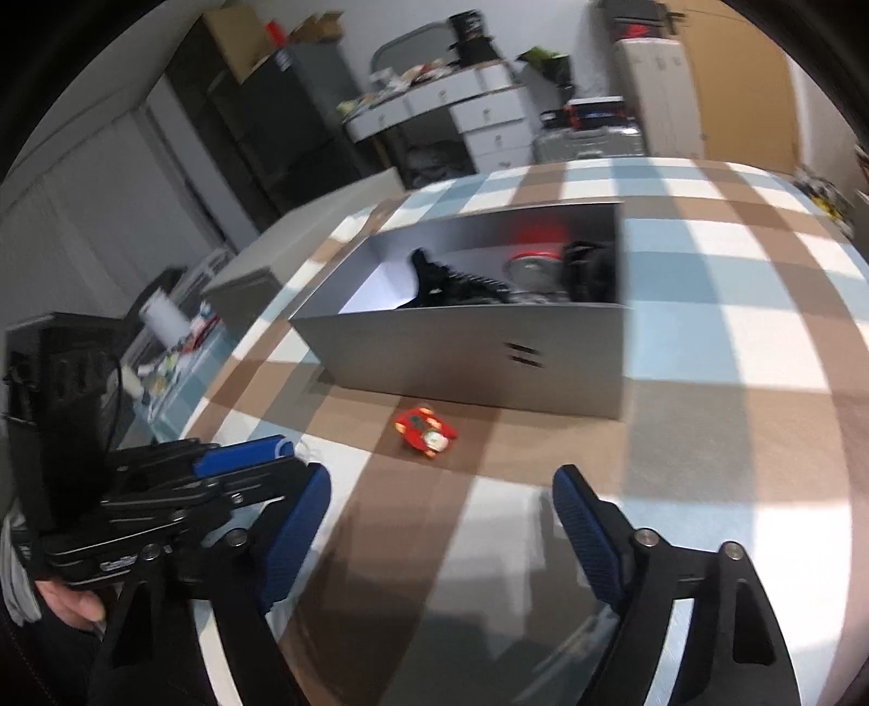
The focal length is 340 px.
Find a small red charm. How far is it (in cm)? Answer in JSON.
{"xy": [427, 432], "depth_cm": 15.7}
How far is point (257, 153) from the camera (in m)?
1.715
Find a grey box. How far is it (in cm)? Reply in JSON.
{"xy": [556, 359], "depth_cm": 12.5}
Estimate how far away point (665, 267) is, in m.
0.189
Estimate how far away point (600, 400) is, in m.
0.133
